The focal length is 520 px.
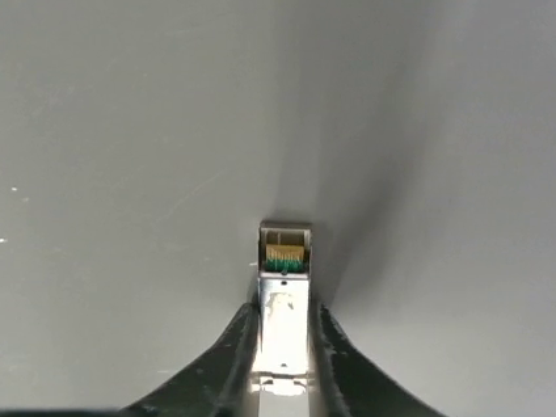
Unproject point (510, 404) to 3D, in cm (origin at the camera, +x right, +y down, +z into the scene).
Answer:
(8.0, 6.7, 16.8)

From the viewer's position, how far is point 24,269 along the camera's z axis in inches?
5.81

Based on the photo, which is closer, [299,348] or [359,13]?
[359,13]

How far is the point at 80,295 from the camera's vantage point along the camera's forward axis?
0.152m

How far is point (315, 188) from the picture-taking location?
0.409 ft

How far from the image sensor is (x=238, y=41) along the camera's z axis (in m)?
0.107

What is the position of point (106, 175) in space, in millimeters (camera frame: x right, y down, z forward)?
(-42, -8, 127)

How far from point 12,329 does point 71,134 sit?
7.8 centimetres

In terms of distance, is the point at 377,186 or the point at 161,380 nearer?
the point at 377,186

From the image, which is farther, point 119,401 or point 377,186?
point 119,401

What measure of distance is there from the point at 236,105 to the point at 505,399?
5.24 inches

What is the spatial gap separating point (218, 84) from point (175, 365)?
98 mm

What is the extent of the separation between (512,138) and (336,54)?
0.044 metres

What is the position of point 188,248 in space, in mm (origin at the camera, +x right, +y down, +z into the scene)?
(-24, 11, 139)

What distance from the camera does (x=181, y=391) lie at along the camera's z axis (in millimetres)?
84

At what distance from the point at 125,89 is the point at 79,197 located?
33 millimetres

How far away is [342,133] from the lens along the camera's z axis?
116mm

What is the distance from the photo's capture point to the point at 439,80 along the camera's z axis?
0.353ft

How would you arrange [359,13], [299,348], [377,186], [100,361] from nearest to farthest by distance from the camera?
1. [359,13]
2. [377,186]
3. [299,348]
4. [100,361]

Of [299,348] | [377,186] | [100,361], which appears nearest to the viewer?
[377,186]

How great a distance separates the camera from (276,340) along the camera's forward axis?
146 millimetres

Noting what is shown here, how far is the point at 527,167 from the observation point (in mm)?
117

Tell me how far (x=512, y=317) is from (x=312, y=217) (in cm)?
6.8
